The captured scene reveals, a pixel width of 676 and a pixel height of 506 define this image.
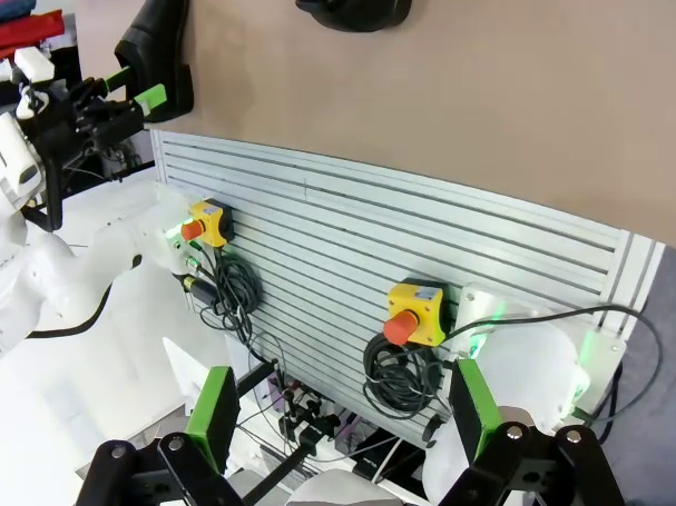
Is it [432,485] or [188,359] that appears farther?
[188,359]

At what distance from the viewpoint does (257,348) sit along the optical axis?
1009mm

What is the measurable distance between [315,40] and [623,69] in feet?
0.949

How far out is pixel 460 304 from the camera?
556 millimetres

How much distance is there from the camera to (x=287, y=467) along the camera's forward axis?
0.801 metres

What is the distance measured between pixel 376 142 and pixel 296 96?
11.1cm

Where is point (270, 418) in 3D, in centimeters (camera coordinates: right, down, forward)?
(-16.4, 40.0, 91.0)

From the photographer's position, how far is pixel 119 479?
0.252ft

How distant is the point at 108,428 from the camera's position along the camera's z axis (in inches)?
56.53

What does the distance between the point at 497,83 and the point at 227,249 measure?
0.735 meters

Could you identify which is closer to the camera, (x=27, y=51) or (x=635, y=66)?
(x=635, y=66)

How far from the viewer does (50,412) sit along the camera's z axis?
1.263 meters

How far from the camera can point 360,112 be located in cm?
38.1

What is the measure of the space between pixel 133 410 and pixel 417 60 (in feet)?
5.667

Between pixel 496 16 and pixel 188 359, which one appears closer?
pixel 496 16

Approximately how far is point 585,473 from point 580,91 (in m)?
0.276

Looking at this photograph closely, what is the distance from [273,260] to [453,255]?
396 mm

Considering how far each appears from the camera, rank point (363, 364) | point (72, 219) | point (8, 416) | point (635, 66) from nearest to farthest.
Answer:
1. point (635, 66)
2. point (363, 364)
3. point (72, 219)
4. point (8, 416)

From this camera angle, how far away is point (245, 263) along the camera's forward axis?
0.869m

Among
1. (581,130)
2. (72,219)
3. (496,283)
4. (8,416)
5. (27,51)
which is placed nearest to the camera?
(581,130)

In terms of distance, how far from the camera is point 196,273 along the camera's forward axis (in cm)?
98.4

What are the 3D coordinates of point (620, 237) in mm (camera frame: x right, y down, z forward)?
(324, -19, 383)

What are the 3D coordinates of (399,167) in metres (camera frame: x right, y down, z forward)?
(0.059, -0.083, 0.382)
